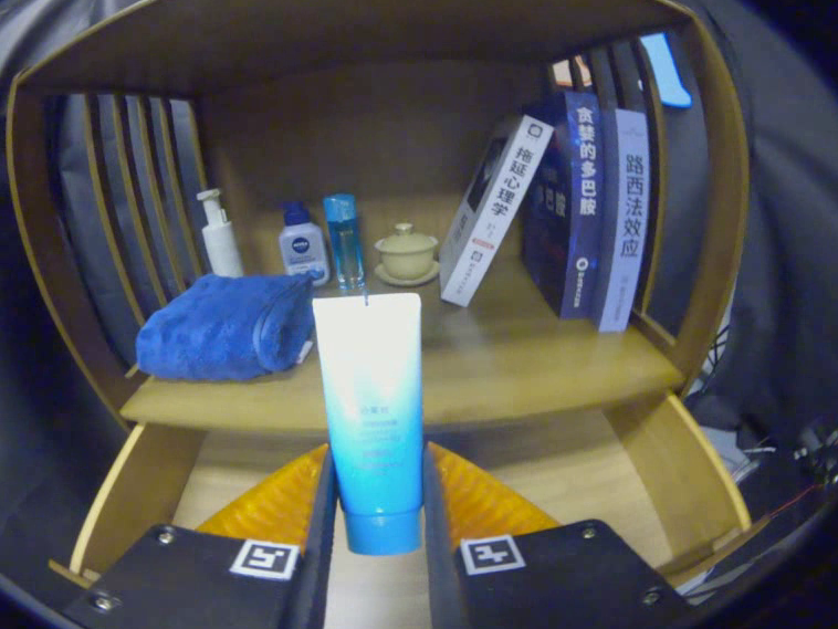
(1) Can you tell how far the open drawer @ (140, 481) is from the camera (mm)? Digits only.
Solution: 255
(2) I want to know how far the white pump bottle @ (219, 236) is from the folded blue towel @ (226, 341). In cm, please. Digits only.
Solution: 22.2
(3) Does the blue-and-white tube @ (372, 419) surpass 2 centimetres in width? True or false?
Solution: True
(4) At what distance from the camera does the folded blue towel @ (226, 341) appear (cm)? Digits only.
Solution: 29.9
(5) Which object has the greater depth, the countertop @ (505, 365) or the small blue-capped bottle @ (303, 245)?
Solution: small blue-capped bottle
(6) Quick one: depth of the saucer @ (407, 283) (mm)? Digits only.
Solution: 451
